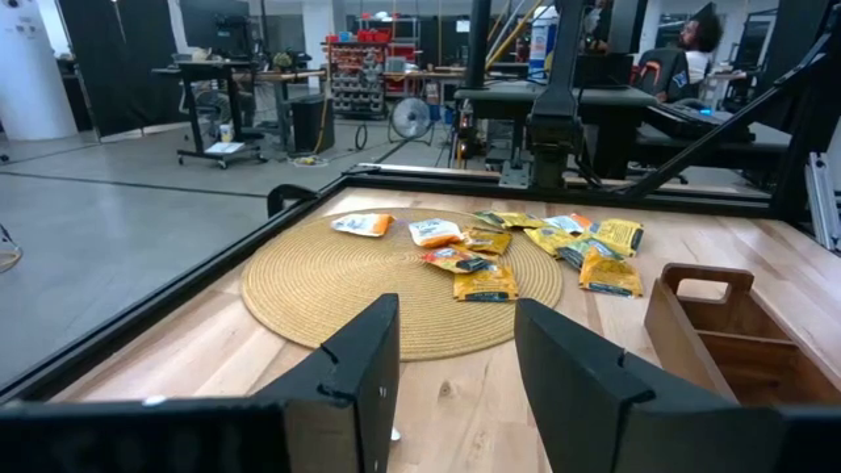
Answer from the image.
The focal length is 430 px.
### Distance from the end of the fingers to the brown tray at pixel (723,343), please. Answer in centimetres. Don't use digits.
Thirty centimetres.

